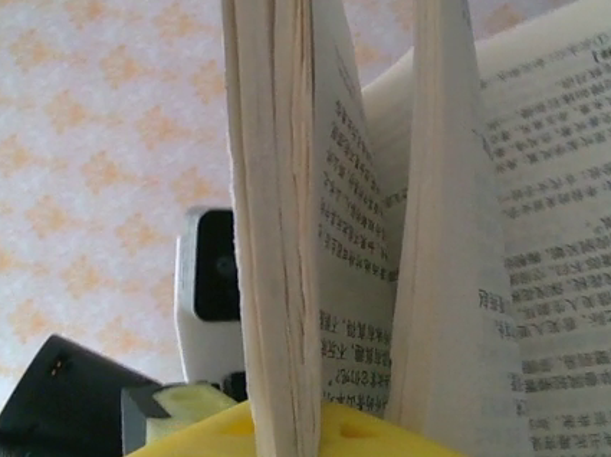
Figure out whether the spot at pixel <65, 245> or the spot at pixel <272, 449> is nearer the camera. the spot at pixel <272, 449>
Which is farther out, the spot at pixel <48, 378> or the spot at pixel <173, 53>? the spot at pixel <173, 53>
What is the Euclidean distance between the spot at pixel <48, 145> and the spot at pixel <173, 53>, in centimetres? 20.7cm
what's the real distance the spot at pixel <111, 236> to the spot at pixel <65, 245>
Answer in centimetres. 6.3cm
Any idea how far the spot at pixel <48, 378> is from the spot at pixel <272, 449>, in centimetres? 20.0cm
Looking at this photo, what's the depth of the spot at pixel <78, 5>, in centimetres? 74.0cm
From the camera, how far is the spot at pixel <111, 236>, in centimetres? 74.4cm
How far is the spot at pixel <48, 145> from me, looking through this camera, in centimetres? 74.4cm
